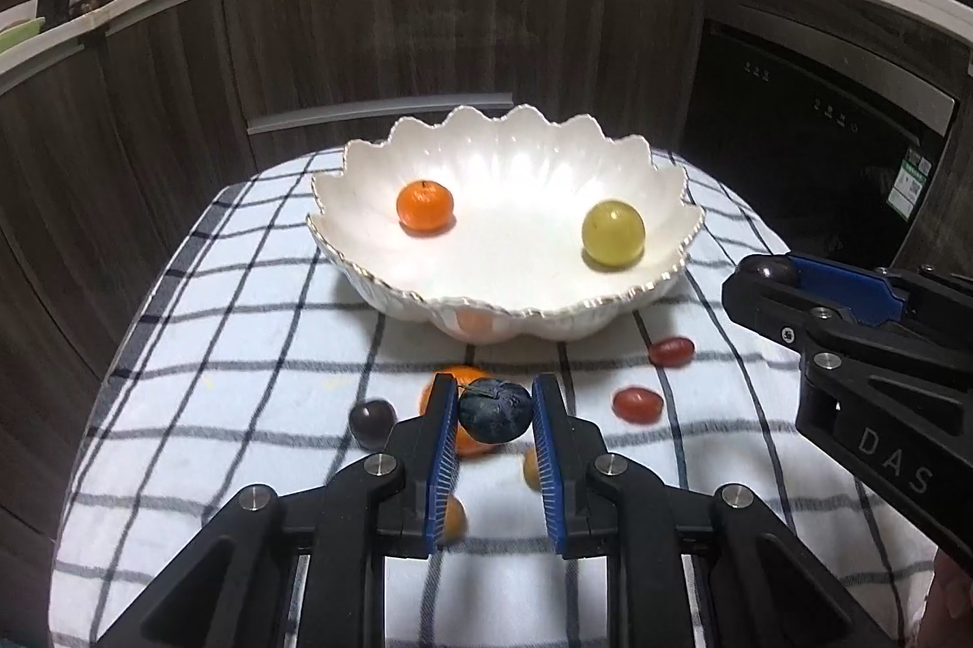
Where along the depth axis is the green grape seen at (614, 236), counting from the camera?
Depth: 11.1 inches.
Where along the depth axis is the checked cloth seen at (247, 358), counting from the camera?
Depth: 9.5 inches.
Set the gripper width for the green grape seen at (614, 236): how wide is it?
I'd estimate 1.8 inches.
